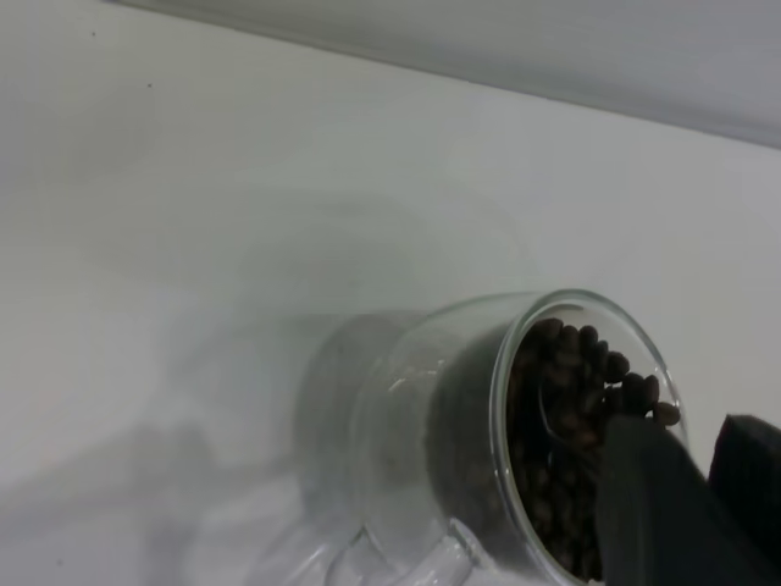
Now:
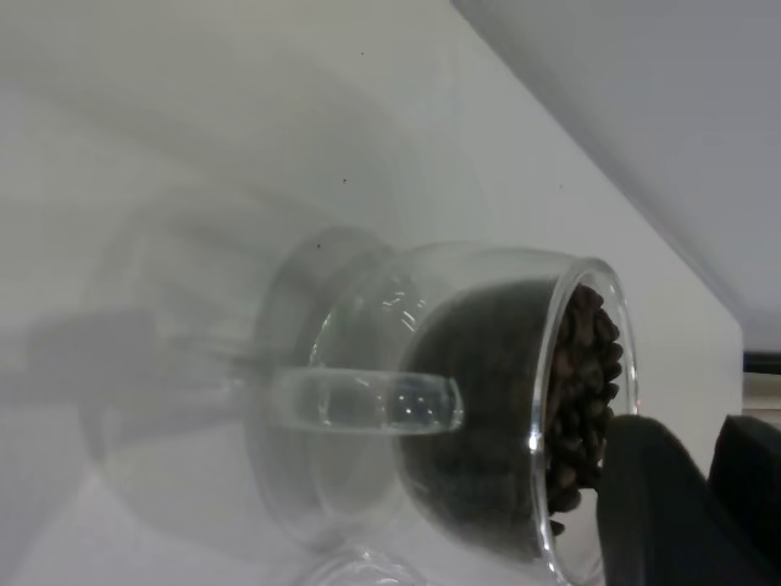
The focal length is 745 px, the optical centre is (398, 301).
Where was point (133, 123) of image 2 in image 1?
[140, 333]
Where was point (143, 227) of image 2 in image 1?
[172, 407]
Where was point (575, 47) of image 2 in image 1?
[571, 42]
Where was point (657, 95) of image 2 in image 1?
[686, 43]
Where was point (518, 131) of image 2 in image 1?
[543, 142]
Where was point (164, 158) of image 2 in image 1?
[174, 346]
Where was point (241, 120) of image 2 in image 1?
[234, 283]
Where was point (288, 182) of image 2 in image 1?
[296, 311]
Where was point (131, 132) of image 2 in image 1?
[140, 340]
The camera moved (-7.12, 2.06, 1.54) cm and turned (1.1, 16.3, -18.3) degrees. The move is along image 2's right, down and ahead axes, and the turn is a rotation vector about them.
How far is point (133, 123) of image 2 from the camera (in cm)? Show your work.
Same point in image 1: (140, 333)
Lens distortion: small
Corrected for the turn = (140, 333) rotated by (-1.1, -16.3, 18.3) degrees = (-126, 220)
Parallax in x = -126 − 133 = -259 px
Pixels from centre = -126 − 398 = -524 px
Depth = (focal length × move right − pixels from centre × move ahead) / parallax = (745 × (-7.12) − (-524) × 1.54) / (-259) = (-5304.4 − (-806.96)) / (-259) = -4497.44 / (-259) = 17.4 cm
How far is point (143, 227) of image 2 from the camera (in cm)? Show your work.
Same point in image 1: (172, 407)
Lens distortion: small
Corrected for the turn = (172, 407) rotated by (-1.1, -16.3, 18.3) degrees = (-116, 313)
Parallax in x = -116 − 143 = -259 px
Pixels from centre = -116 − 398 = -514 px
Depth = (focal length × move right − pixels from centre × move ahead) / parallax = (745 × (-7.12) − (-514) × 1.54) / (-259) = (-5304.4 − (-791.56)) / (-259) = -4512.84 / (-259) = 17.4 cm
